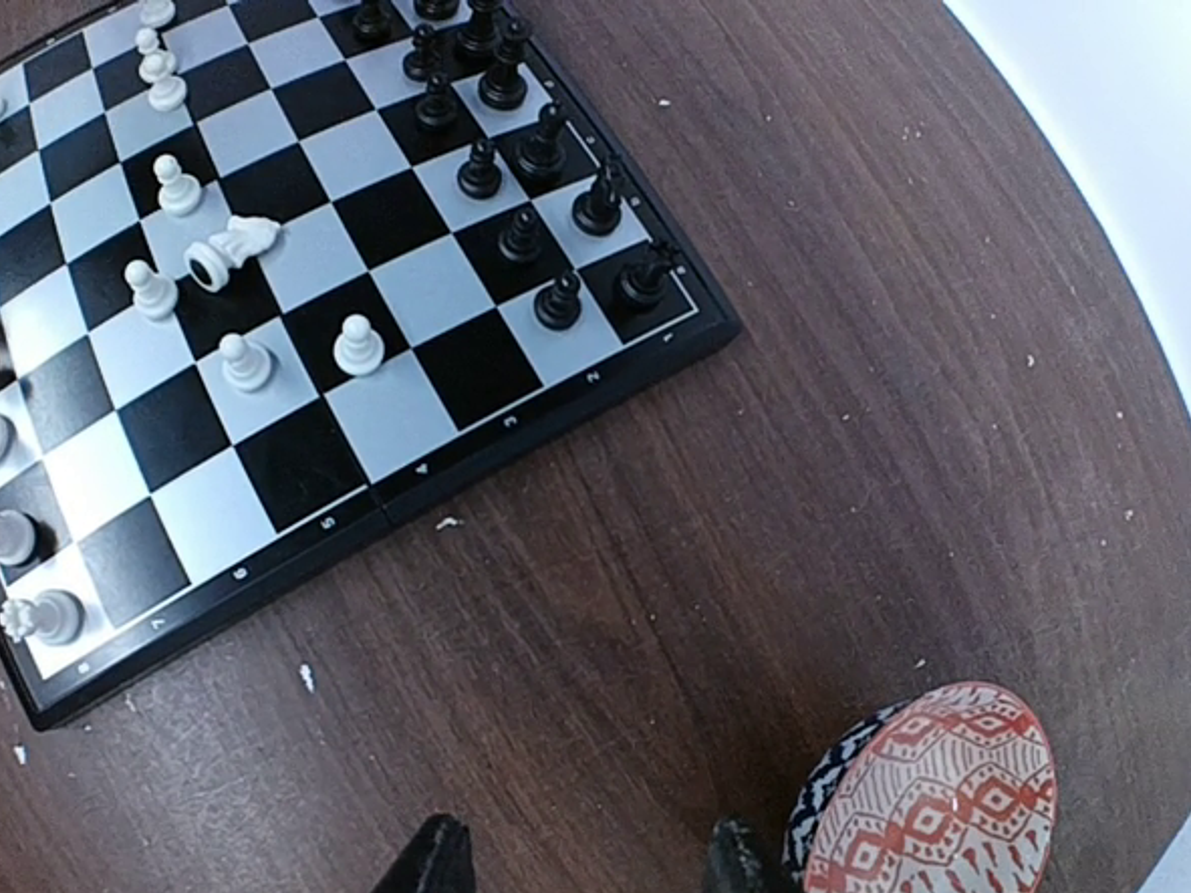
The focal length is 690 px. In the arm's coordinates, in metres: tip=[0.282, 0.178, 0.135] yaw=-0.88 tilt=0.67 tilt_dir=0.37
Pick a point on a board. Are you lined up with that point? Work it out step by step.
Board: pixel (188, 498)
Where the gripper would land if lowered straight down: (494, 730)
Offset right in the image ≈ -0.098 m
Offset up in the image ≈ 0.071 m
Image right, in the arm's axes = (cos(yaw), sin(yaw)) = (cos(-0.88), sin(-0.88)) = (0.637, -0.771)
Image up, in the arm's axes = (-sin(yaw), cos(yaw)) = (0.771, 0.637)
Move = offset right × image right + offset up × image up = -0.098 × (0.637, -0.771) + 0.071 × (0.771, 0.637) = (-0.008, 0.121) m
Target = tip + move = (0.282, 0.178) + (-0.008, 0.121) = (0.274, 0.299) m
Distance to move = √((-0.008)² + 0.121²) = 0.121 m
Lined up (within 0.02 m)? 0.121 ≥ 0.02, so no
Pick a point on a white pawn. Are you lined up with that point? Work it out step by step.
White pawn: pixel (357, 347)
Where the gripper would land if lowered straight down: (494, 730)
Offset right in the image ≈ -0.045 m
Offset up in the image ≈ 0.118 m
Image right, in the arm's axes = (cos(yaw), sin(yaw)) = (cos(-0.88), sin(-0.88)) = (0.637, -0.771)
Image up, in the arm's axes = (-sin(yaw), cos(yaw)) = (0.771, 0.637)
Move = offset right × image right + offset up × image up = -0.045 × (0.637, -0.771) + 0.118 × (0.771, 0.637) = (0.062, 0.110) m
Target = tip + move = (0.282, 0.178) + (0.062, 0.110) = (0.344, 0.288) m
Distance to move = √(0.062² + 0.110²) = 0.126 m
Lined up (within 0.02 m)? 0.126 ≥ 0.02, so no
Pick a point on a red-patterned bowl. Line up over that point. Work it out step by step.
Red-patterned bowl: pixel (932, 841)
Where the gripper would land if lowered straight down: (494, 730)
Offset right in the image ≈ 0.169 m
Offset up in the image ≈ -0.063 m
Image right, in the arm's axes = (cos(yaw), sin(yaw)) = (cos(-0.88), sin(-0.88)) = (0.637, -0.771)
Image up, in the arm's axes = (-sin(yaw), cos(yaw)) = (0.771, 0.637)
Move = offset right × image right + offset up × image up = 0.169 × (0.637, -0.771) + (-0.063) × (0.771, 0.637) = (0.059, -0.170) m
Target = tip + move = (0.282, 0.178) + (0.059, -0.170) = (0.341, 0.008) m
Distance to move = √(0.059² + (-0.170)²) = 0.180 m
Lined up before moving (within 0.02 m)? 0.180 ≥ 0.02, so no
